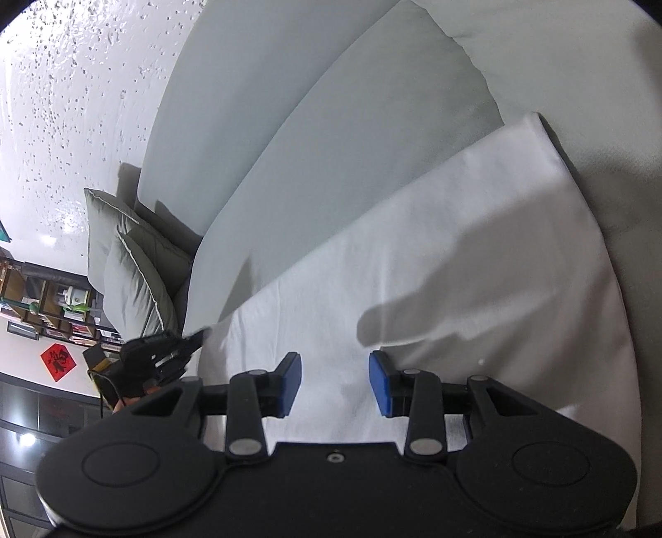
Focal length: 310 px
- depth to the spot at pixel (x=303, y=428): 19 cm
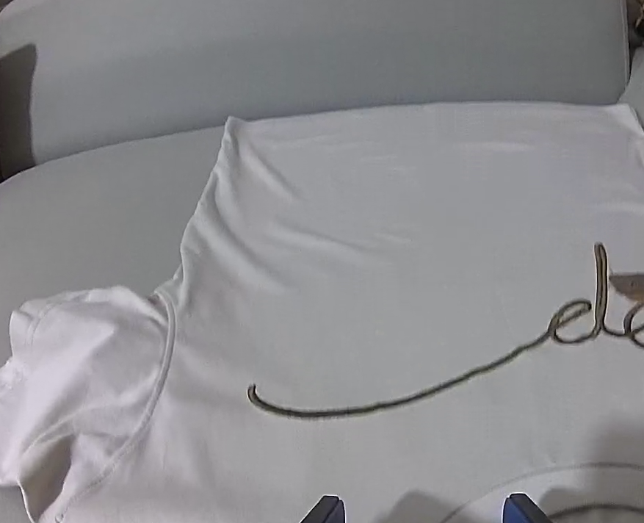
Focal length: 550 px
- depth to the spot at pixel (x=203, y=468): 21 cm
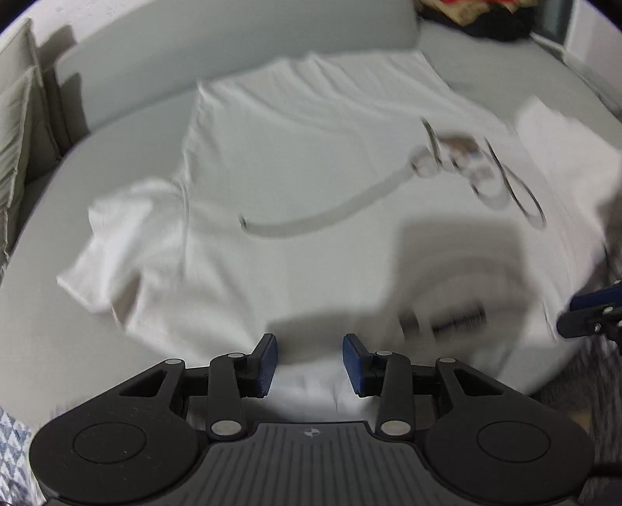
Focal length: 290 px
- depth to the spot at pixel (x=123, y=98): 45 cm
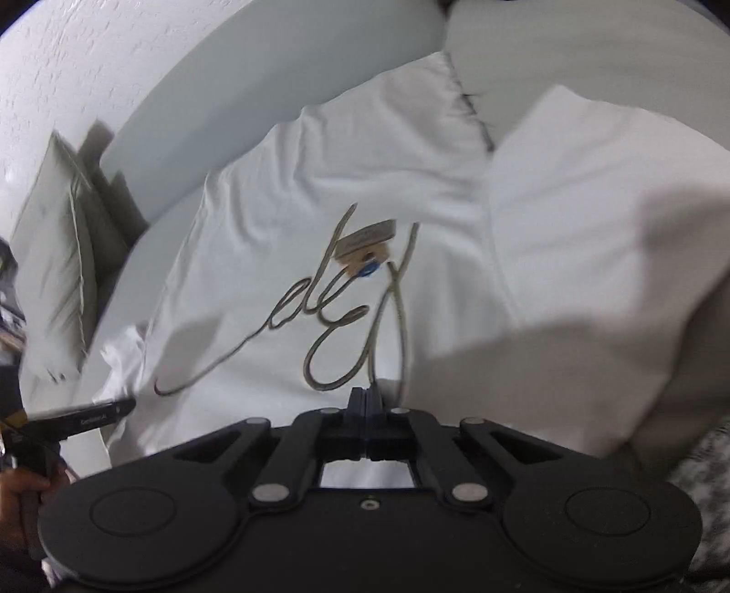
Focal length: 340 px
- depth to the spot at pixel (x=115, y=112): 58 cm
